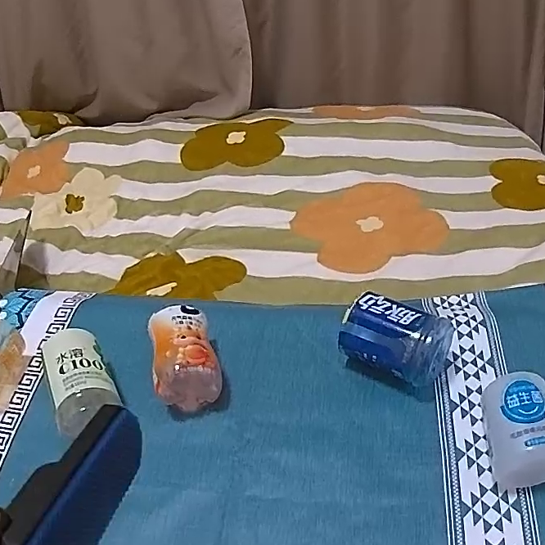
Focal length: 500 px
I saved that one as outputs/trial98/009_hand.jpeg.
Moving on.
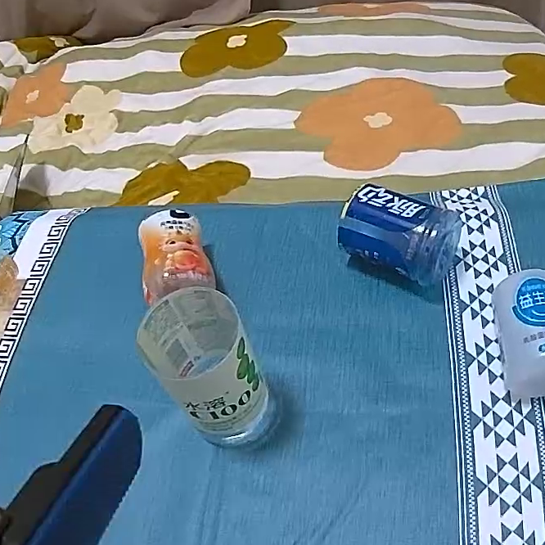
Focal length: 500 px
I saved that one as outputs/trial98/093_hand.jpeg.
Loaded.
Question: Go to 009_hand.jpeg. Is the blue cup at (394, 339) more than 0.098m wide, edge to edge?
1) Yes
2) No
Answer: 2) No

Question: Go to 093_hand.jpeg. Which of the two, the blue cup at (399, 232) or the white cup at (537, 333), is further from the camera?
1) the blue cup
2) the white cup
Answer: 1) the blue cup

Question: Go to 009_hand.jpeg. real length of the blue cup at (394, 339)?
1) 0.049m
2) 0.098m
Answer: 2) 0.098m

